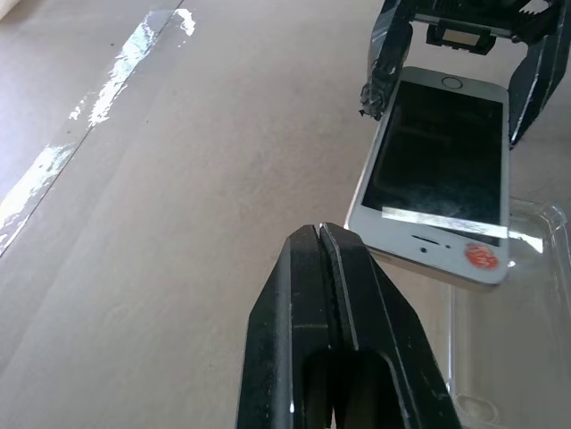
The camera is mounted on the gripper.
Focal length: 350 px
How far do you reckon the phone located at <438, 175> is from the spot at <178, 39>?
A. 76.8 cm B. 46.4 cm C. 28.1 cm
C. 28.1 cm
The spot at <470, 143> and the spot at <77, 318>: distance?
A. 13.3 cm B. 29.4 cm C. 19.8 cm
C. 19.8 cm
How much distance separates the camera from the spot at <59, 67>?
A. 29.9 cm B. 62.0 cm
A. 29.9 cm
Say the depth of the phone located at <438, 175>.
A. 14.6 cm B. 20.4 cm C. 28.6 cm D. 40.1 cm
A. 14.6 cm
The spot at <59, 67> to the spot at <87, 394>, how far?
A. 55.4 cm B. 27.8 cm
B. 27.8 cm
